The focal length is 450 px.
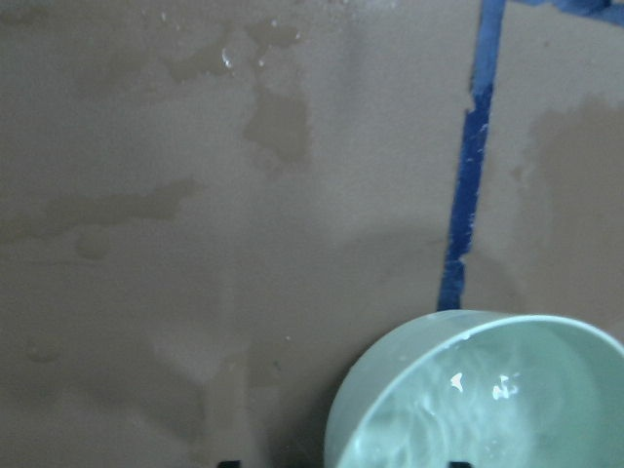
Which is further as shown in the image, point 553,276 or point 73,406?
point 553,276

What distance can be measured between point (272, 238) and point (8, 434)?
0.108 meters

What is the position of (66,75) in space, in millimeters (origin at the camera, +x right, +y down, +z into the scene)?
(-75, -49, 138)

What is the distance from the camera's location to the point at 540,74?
0.173 metres

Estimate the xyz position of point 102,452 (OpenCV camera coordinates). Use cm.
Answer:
(-7.2, 7.5, 15.6)

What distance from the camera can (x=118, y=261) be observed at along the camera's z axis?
148 millimetres

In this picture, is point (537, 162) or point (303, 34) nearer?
point (303, 34)

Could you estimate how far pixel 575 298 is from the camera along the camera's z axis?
0.625 feet

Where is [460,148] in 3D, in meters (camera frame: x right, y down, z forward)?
(0.055, -0.033, 0.170)

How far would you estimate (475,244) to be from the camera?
0.176 metres

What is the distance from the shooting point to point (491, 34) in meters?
0.166

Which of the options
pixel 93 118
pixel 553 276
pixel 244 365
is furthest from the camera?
pixel 553 276

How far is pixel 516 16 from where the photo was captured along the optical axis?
167 mm

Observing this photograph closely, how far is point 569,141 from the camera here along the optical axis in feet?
0.589

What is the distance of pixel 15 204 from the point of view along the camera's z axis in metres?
0.139

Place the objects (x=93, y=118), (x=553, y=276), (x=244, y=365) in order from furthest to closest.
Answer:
(x=553, y=276) → (x=244, y=365) → (x=93, y=118)

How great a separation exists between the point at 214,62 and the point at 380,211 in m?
0.076

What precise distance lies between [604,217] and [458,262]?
2.68 inches

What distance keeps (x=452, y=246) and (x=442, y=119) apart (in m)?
0.048

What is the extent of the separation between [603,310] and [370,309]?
106mm

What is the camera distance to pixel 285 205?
0.158m

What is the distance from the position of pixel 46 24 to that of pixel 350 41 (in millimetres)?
95
